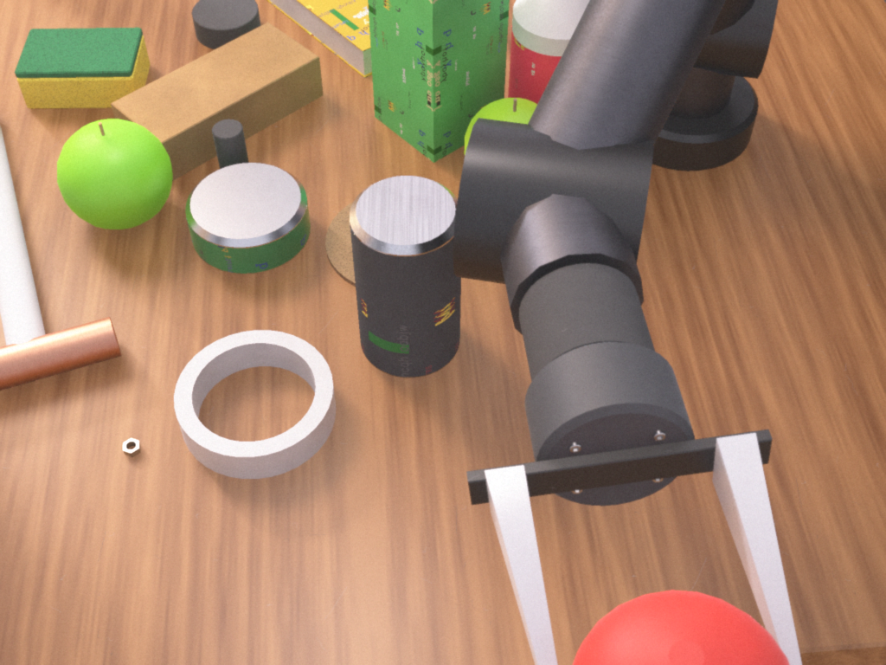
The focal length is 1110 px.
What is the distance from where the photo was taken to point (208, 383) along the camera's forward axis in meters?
0.709

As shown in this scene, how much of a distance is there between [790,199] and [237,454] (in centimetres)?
45.1

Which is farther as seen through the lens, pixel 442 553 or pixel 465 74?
pixel 465 74

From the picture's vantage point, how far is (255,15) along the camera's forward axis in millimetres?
942

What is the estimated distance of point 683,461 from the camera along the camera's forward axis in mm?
449

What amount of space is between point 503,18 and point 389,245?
262 millimetres

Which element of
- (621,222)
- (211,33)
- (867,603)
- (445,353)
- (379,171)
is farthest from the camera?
(211,33)

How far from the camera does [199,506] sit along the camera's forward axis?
25.95 inches

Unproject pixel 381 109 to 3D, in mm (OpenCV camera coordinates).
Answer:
(-49, -175, 874)

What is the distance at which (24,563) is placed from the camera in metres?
0.635

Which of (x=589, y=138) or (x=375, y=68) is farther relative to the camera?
(x=375, y=68)

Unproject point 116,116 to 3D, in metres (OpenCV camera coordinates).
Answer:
(-0.249, -0.164, 0.846)

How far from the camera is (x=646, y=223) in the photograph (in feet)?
2.663

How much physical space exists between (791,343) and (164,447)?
0.412 meters

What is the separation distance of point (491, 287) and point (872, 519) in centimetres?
28.6

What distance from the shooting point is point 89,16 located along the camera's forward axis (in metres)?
0.977

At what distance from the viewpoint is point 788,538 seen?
0.646 meters
